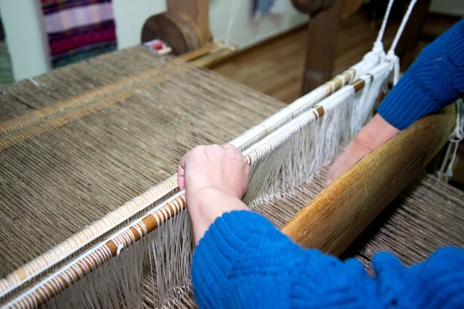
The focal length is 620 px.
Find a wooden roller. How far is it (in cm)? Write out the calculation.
Location: (370, 186)
Edge pixels: (300, 243), (455, 113)
Apparent span = √((455 − 300)² + (243 − 113)²) = 202 px
Physical span ≈ 36.0 cm
Distance = focal length × physical span ÷ apparent span = 620 × 36.0 ÷ 202 = 110.5 cm
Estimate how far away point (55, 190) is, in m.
1.249
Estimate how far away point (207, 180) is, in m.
0.997
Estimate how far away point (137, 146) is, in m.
1.389
